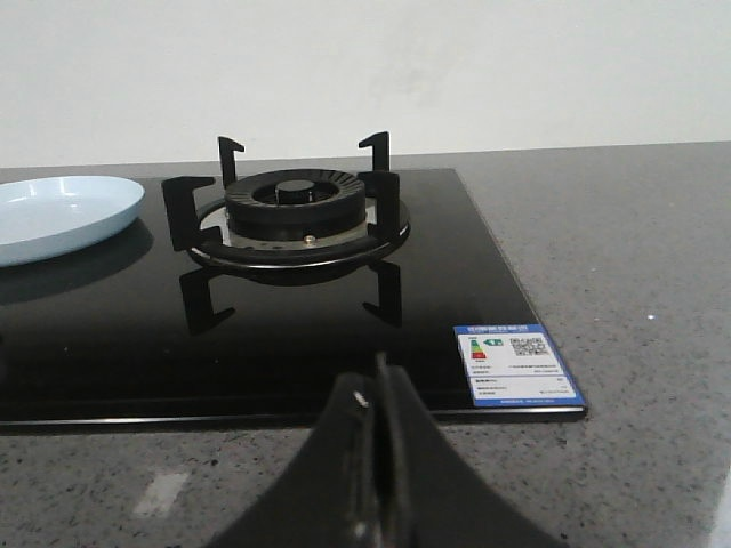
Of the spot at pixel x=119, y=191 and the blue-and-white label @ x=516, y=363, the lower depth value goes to the blue-and-white label @ x=516, y=363.
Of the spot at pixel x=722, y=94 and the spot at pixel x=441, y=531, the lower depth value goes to the spot at pixel x=441, y=531.
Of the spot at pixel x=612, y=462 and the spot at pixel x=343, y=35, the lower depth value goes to the spot at pixel x=612, y=462.
